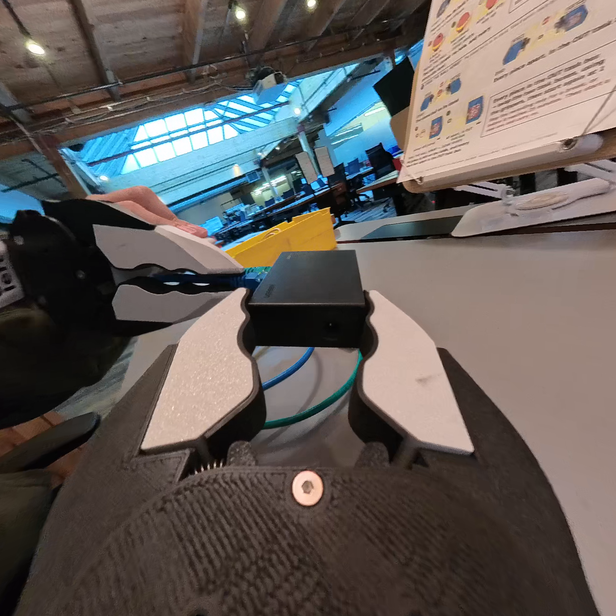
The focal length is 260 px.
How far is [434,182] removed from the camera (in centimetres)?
40.6

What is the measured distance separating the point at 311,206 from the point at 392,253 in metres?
4.154

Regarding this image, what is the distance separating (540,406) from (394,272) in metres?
0.281

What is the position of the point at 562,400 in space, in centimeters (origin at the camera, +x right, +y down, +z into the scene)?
(15.1, 5.5, 15.3)

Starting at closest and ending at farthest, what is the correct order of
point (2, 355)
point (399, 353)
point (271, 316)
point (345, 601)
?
point (345, 601), point (399, 353), point (271, 316), point (2, 355)

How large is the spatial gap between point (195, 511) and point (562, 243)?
417mm

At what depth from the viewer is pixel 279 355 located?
32.6 cm

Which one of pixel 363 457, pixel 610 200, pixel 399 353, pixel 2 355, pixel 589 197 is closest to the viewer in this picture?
pixel 363 457

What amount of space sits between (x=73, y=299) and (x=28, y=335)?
4.48 inches

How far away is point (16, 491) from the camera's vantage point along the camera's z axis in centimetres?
26.0

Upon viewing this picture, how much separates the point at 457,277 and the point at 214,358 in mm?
328

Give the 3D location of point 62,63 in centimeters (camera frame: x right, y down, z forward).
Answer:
(-310.1, -308.9, 326.3)

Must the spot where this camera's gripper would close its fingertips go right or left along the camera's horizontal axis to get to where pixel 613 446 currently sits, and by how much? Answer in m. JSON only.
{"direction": "right", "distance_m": 0.150}

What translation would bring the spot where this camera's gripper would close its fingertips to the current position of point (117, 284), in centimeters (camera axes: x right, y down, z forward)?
(-13.6, -0.9, 4.0)

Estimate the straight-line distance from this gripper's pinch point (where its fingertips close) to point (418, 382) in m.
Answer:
0.081

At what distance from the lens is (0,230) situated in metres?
0.172

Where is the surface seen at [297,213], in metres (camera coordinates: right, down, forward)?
(-0.151, -1.371, 3.751)

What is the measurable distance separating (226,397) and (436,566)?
0.055 meters

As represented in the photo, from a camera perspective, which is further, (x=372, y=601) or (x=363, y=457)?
(x=363, y=457)

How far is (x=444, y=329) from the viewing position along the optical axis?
24.8 cm

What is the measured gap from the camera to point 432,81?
0.409 metres

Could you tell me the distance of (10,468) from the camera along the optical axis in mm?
347

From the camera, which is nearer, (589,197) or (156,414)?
(156,414)

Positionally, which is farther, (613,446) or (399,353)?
(613,446)

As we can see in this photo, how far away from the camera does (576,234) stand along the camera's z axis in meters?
0.300

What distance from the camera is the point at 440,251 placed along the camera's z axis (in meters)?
0.411

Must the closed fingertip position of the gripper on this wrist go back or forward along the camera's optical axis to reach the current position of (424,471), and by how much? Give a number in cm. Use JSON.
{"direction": "back", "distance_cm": 8.5}
